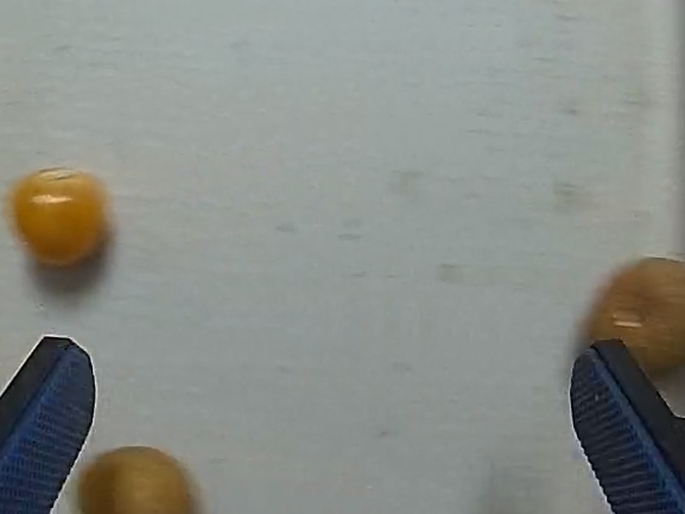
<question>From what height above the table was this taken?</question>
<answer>Around 16.6 cm</answer>
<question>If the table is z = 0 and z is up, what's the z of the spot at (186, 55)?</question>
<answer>Around 0.0 cm</answer>
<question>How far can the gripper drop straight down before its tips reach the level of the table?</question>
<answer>Around 3.2 cm</answer>
